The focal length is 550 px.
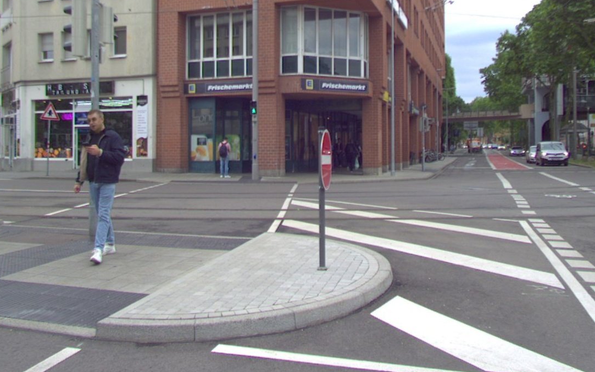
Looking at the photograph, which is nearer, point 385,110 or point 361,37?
point 361,37

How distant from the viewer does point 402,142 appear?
120ft

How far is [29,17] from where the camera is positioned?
2695cm

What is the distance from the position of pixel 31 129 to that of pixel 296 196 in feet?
60.1

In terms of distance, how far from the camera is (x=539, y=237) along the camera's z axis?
27.1ft

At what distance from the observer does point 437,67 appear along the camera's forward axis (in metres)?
61.1

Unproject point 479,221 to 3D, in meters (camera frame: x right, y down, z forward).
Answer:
(3.35, 0.62, 10.26)

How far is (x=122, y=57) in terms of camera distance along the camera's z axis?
25.6 meters

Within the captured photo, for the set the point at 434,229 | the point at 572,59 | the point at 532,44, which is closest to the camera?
the point at 434,229

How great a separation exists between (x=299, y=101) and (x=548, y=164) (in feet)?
72.4

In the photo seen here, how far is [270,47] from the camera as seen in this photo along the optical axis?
23.0 m

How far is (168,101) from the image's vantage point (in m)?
25.0

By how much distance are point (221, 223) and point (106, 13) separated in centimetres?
402

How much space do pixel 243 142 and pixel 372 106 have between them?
6423 mm

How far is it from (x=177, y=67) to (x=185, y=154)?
3901mm

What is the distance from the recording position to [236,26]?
89.3 feet

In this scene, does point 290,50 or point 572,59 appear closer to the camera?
point 290,50

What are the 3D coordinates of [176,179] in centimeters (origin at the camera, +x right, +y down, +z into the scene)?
(-511, -27, 2312)

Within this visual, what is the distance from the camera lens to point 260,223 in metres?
9.86

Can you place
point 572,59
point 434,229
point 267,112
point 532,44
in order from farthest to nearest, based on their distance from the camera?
point 532,44, point 572,59, point 267,112, point 434,229

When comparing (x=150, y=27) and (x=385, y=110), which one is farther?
(x=385, y=110)

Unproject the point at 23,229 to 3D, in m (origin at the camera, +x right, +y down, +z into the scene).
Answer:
(-4.47, 0.69, 8.95)

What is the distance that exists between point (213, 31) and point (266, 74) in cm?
691
